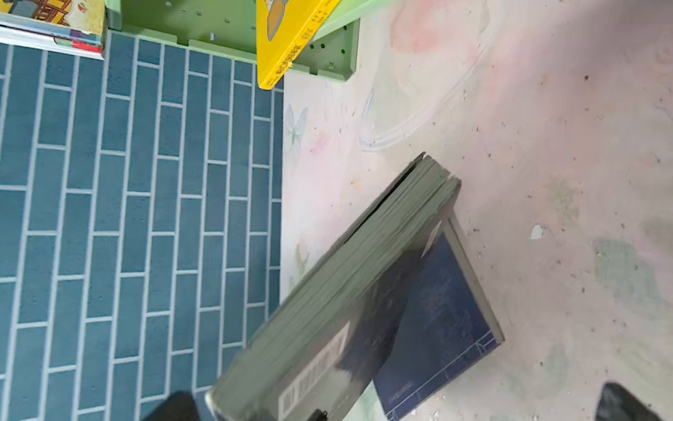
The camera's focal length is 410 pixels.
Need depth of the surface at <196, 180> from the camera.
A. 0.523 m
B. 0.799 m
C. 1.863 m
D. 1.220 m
B

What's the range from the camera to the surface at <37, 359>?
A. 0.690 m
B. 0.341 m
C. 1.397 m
A

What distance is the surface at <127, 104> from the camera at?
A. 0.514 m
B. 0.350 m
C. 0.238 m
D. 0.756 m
D

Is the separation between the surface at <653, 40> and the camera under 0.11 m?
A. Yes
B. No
B

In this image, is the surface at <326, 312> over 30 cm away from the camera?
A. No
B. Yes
A

